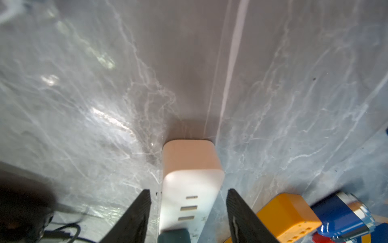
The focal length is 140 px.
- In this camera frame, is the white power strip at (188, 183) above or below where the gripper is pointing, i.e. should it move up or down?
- To point straight at the white power strip at (188, 183), the robot's hand shifts in its camera picture up.
